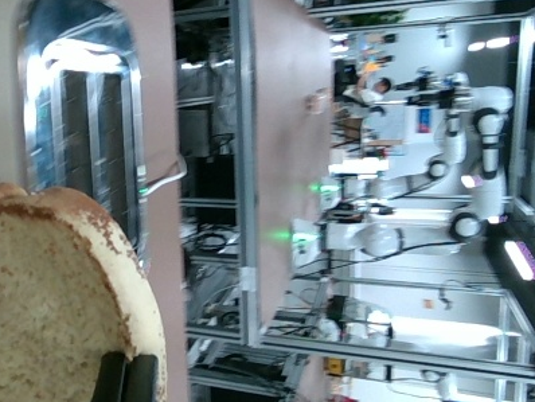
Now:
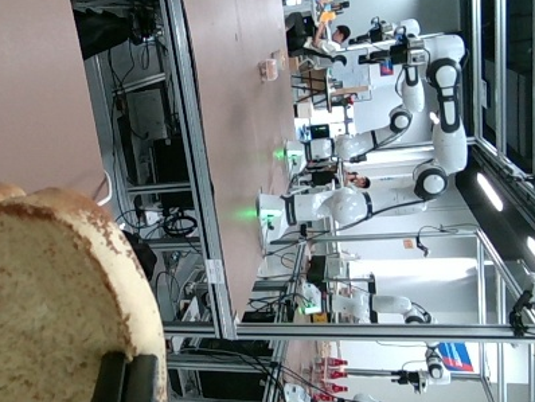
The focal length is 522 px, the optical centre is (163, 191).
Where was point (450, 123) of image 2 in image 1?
[489, 170]
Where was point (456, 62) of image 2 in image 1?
[501, 112]
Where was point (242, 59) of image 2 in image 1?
[293, 89]
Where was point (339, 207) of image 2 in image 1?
[371, 239]
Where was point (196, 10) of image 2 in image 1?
[261, 33]
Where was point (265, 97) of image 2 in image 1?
[308, 129]
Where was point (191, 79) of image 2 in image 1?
[250, 96]
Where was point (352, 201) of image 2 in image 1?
[385, 234]
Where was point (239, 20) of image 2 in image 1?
[295, 52]
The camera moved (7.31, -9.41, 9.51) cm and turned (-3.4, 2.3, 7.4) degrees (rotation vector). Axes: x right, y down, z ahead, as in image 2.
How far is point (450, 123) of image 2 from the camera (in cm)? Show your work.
In image 1: (489, 170)
Lens distortion: small
Without the rotation = (489, 170) rotated by (3.4, -2.3, -7.4) degrees = (455, 100)
Shift in y = 100 - 123 = -23 px
Pixels from centre = 100 - 191 = -91 px
Depth = (focal length * move down - pixels from centre * move ahead) / shift = (522 * (-9.41) - (-91) * 9.51) / (-23) = (-4912.02 - (-865.41)) / (-23) = -4046.61 / (-23) = 175.9 cm
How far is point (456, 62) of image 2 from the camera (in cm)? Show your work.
In image 1: (501, 112)
Lens distortion: small
Without the rotation = (501, 112) rotated by (3.4, -2.3, -7.4) degrees = (462, 41)
Shift in y = 41 - 62 = -21 px
Pixels from centre = 41 - 191 = -150 px
Depth = (focal length * move down - pixels from centre * move ahead) / shift = (522 * (-9.41) - (-150) * 9.51) / (-21) = (-4912.02 - (-1426.5)) / (-21) = -3485.52 / (-21) = 166.0 cm
